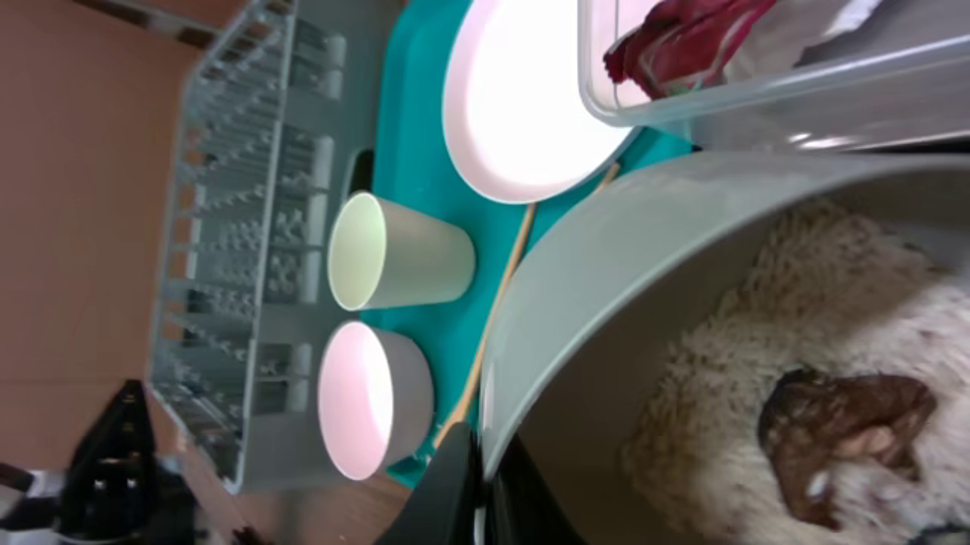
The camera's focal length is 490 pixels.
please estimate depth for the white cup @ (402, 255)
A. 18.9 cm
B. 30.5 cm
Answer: B
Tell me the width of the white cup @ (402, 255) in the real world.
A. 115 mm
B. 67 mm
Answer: B
